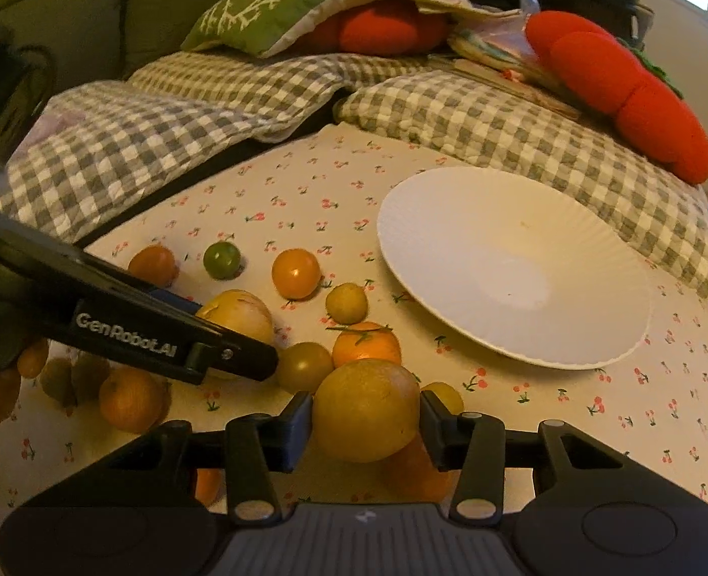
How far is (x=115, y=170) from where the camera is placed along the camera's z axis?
0.981ft

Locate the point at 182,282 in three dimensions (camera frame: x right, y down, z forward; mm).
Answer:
(-127, -6, 259)

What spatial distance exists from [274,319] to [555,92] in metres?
0.568

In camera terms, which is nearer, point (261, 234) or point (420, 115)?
point (261, 234)

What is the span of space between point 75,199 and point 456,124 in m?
0.408

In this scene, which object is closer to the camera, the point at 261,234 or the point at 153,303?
the point at 153,303

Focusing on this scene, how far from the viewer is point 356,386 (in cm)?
12.8

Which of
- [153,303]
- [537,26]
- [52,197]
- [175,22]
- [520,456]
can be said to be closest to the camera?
[520,456]

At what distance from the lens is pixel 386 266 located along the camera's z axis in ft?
0.917

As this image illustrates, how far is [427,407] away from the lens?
4.54 inches

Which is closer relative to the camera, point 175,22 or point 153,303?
point 153,303

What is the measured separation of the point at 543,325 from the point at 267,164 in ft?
1.024

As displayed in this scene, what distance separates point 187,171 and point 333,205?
0.158 metres

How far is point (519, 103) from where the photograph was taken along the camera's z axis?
41.7cm

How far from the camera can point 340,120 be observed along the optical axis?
470mm

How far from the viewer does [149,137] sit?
12.87 inches

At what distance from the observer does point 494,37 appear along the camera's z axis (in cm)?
51.8

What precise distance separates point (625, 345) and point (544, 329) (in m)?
0.056

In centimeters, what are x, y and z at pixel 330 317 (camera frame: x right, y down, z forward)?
(-1.5, 1.9, 24.3)

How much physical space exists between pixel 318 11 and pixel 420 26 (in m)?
0.189

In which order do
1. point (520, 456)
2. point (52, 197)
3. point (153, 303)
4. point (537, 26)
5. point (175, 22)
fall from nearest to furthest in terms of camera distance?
1. point (520, 456)
2. point (153, 303)
3. point (52, 197)
4. point (537, 26)
5. point (175, 22)

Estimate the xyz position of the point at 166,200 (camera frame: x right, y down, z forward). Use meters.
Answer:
(-0.186, -0.089, 0.336)

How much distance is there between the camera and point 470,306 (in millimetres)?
232
